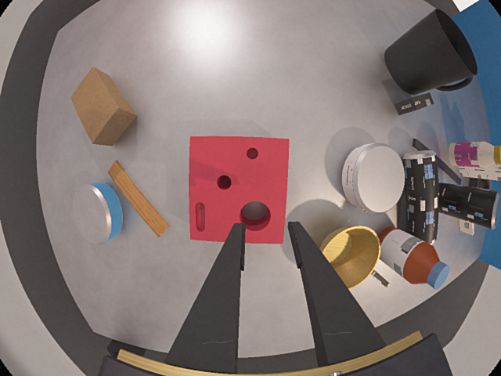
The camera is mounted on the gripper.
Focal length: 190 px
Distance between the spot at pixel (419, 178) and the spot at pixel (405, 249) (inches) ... 3.6 in
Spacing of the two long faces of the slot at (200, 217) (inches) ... 0.4 in
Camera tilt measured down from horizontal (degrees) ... 83°
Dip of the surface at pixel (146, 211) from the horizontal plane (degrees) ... 0°
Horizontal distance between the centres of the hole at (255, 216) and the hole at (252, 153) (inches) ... 2.3 in
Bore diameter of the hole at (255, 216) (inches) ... 1.2 in
